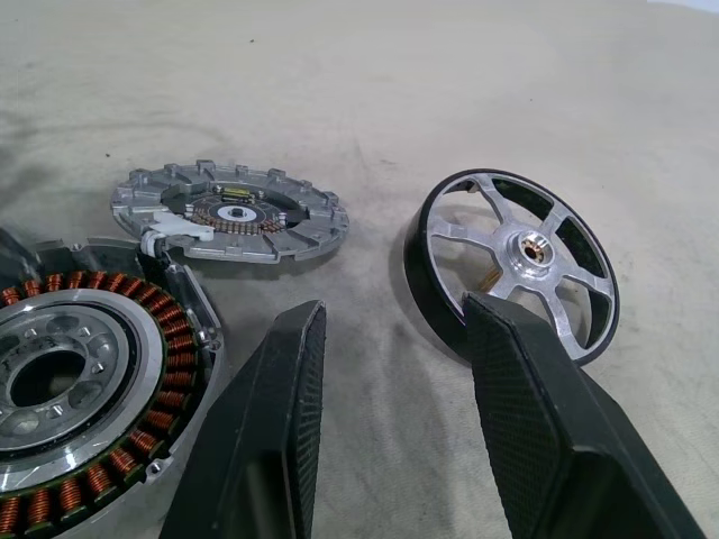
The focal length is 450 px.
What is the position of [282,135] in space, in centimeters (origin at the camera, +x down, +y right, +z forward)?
(-6.8, -3.7, 22.4)

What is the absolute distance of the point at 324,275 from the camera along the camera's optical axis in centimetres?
16.8

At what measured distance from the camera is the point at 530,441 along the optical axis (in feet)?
0.209

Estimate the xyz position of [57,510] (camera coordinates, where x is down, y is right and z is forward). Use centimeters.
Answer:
(4.9, -6.1, 9.0)

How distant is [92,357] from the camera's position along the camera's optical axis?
11.1cm

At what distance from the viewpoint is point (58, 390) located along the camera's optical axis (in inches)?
4.53

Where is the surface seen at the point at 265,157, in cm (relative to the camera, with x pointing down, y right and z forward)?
(-5.3, -4.2, 21.0)

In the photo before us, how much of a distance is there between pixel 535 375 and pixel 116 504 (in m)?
0.086

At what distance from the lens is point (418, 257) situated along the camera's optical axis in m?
0.146

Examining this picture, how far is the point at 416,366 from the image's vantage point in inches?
5.83

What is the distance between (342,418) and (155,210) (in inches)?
3.61

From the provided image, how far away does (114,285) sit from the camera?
0.127 metres

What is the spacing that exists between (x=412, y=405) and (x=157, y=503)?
0.075m

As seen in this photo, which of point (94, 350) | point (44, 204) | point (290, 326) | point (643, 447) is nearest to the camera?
point (643, 447)

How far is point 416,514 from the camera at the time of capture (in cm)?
11.7

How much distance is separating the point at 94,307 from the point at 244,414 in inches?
3.22

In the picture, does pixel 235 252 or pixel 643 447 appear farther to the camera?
pixel 235 252

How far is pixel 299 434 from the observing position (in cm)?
6.1

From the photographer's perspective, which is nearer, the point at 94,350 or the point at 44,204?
the point at 94,350

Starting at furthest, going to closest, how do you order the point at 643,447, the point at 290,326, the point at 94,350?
the point at 94,350 → the point at 290,326 → the point at 643,447

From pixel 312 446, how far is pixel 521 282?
4.11 inches

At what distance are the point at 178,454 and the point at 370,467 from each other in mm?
53

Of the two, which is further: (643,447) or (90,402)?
(90,402)
